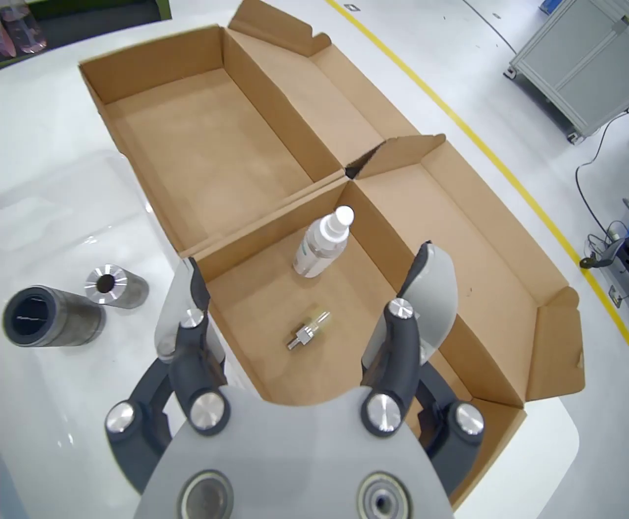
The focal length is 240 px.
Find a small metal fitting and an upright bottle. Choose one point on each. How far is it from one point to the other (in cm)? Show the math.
Small metal fitting: pixel (308, 333), depth ≈ 26.1 cm
Upright bottle: pixel (322, 244), depth ≈ 20.9 cm
Offset in the image plane ≈ 9.8 cm
Depth offset = 26.1 - 20.9 = 5.2 cm
Straight-line distance = √(offset in the image plane² + depth offset²) = √(9.8² + 5.2²) = 11.1 cm
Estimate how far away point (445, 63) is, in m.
1.777
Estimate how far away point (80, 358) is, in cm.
23.7
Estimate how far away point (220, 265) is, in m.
0.263
